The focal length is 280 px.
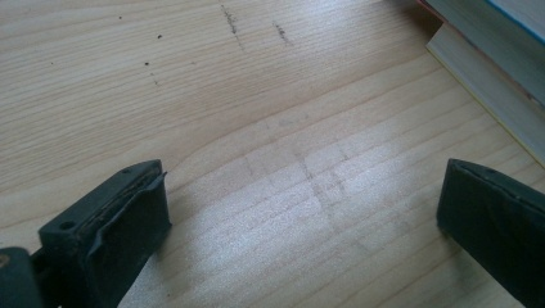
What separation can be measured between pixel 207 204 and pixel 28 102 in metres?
0.095

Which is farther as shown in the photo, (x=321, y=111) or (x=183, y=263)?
(x=321, y=111)

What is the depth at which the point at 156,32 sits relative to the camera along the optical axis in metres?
0.139

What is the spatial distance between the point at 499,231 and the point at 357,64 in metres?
0.087

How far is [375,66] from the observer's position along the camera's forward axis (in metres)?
0.128

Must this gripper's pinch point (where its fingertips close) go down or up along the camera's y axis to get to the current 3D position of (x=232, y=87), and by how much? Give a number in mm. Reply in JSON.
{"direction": "up", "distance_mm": 37}

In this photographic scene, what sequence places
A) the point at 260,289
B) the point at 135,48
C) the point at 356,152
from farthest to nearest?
1. the point at 135,48
2. the point at 356,152
3. the point at 260,289

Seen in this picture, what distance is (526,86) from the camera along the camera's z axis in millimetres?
99

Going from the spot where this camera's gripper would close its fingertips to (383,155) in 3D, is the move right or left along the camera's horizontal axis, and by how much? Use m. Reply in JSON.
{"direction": "right", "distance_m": 0.033}

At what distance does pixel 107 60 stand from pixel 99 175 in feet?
0.194

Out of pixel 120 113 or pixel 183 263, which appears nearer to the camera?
pixel 183 263

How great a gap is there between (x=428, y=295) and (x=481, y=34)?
97mm

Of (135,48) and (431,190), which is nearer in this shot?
(431,190)

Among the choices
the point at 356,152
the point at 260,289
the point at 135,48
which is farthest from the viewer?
the point at 135,48

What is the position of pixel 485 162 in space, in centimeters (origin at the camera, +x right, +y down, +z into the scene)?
(8.2, 0.3, 10.7)

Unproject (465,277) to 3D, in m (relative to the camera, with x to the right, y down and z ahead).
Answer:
(0.062, 0.040, 0.089)

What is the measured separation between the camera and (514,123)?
4.28 inches

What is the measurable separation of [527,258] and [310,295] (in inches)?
2.20

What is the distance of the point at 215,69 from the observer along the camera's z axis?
128 mm

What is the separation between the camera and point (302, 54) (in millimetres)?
131

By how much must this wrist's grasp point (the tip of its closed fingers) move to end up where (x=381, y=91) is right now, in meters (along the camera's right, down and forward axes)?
(0.038, -0.035, 0.008)

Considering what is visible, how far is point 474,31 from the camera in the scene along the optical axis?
107 millimetres

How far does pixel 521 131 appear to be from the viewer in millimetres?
108

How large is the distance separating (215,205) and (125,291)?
0.131ft

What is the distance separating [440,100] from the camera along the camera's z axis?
119 mm

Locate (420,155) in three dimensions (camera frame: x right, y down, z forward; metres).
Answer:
(0.057, 0.001, 0.108)

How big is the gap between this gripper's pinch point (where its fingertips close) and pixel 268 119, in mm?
25
